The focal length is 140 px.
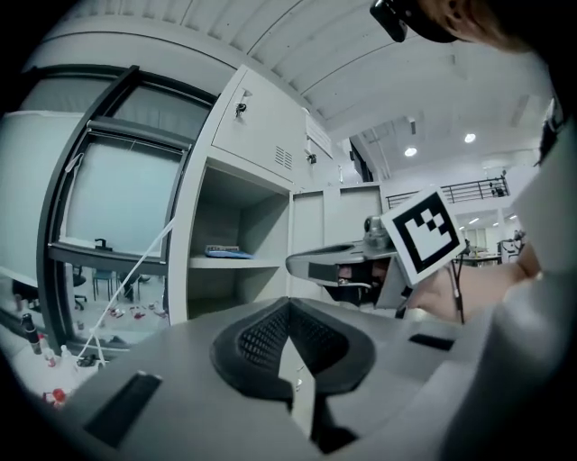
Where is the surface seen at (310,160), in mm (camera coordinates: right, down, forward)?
(86, -272, 490)

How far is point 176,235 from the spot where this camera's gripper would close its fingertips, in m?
0.220

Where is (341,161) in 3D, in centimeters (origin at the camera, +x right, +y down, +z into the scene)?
(31.4, -41.2, 73.1)

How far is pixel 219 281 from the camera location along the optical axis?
601 mm

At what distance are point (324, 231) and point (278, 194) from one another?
0.226 metres

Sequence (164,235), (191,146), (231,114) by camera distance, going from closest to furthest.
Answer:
(231,114), (164,235), (191,146)

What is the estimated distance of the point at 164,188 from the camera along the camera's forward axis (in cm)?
69.4

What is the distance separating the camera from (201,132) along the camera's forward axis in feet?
0.740

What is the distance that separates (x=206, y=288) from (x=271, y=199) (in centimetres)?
50.8

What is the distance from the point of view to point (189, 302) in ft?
1.536

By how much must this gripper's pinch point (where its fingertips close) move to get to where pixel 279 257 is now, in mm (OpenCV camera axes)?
(-35, 34, 314)

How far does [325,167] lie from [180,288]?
659 millimetres

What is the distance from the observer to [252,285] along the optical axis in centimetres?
52.2

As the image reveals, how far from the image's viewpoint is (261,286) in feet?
1.560

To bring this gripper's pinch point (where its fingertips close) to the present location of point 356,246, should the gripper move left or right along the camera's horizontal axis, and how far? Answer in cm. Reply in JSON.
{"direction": "right", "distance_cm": 7.5}

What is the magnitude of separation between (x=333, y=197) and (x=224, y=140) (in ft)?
0.992

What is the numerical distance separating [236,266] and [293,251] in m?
0.157

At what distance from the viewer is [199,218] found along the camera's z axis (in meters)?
0.558

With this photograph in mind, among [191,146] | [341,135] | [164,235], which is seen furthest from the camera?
[341,135]

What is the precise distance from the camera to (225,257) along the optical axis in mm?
350

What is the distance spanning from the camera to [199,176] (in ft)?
0.743

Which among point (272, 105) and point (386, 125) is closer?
point (272, 105)

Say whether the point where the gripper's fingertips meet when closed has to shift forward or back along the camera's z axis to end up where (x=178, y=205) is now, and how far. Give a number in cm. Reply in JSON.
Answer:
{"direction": "forward", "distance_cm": 8.9}

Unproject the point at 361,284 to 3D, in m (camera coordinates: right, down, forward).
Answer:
(0.075, 0.057, 0.126)

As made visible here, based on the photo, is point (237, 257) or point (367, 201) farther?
point (237, 257)

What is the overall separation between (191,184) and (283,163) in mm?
268
